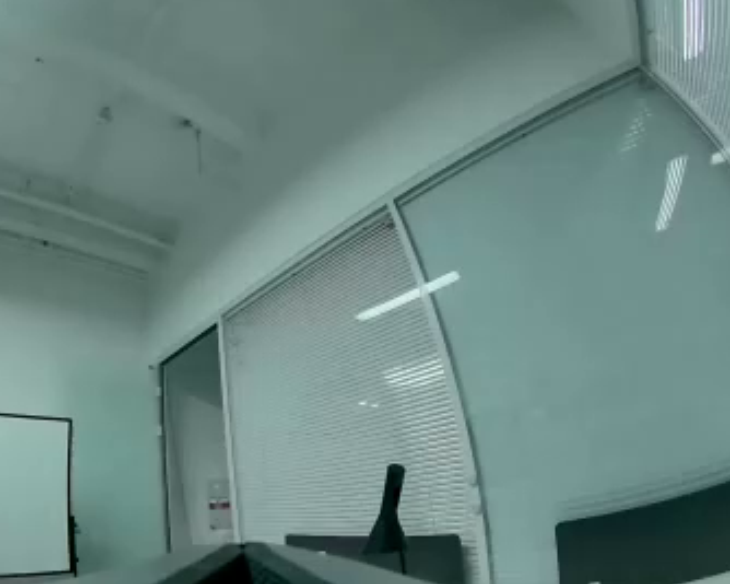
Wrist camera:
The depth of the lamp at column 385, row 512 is 0.75m.
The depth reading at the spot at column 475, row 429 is 1.11m.
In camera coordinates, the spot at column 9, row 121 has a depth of 1.43m.
